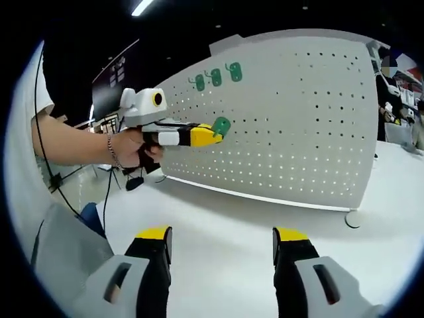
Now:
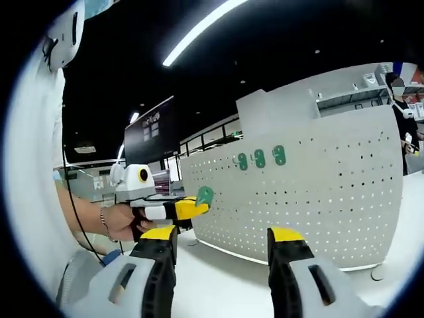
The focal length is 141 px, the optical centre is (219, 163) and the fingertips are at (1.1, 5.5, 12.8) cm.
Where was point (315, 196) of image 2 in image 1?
[287, 126]
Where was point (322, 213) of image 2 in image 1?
[295, 146]
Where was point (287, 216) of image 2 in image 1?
[259, 146]
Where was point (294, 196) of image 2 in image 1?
[265, 124]
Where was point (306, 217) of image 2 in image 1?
[278, 149]
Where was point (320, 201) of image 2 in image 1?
[293, 132]
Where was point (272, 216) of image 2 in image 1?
[242, 146]
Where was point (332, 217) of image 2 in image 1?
[304, 151]
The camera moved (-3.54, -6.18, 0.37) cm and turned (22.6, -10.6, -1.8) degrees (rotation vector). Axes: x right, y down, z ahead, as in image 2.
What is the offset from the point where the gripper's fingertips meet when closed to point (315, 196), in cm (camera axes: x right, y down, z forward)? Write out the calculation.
Same point in image 1: (287, 126)
Lens distortion: too large to triangulate
Estimated depth: about 23.8 cm
Right of the camera: about 19.8 cm
Down from the camera: about 7.0 cm
Offset = (right, down, depth) - fingertips = (19.8, 7.0, 23.8) - (1.1, 5.5, 12.8) = (18.7, 1.5, 11.0) cm
Is that point where the fingertips would close? no
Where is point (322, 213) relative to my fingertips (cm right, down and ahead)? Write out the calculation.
Same point in image 1: (295, 146)
Lens distortion: too large to triangulate
Estimated depth: about 22.4 cm
Right of the camera: about 21.8 cm
Down from the camera: about 10.7 cm
Offset = (right, down, depth) - fingertips = (21.8, 10.7, 22.4) - (1.1, 5.5, 12.8) = (20.7, 5.2, 9.6) cm
Is that point where the fingertips would close? no
